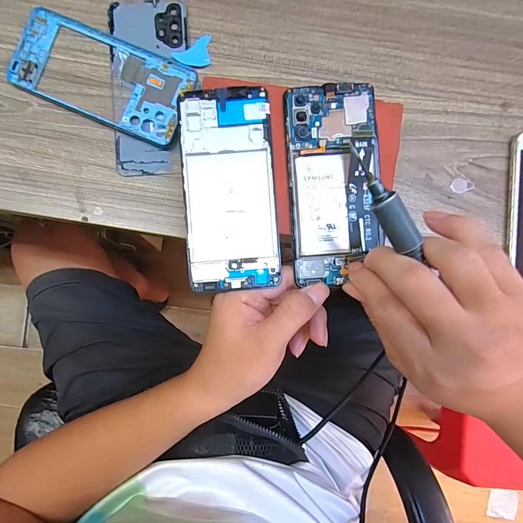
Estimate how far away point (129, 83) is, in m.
0.286
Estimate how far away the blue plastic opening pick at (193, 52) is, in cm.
29.4
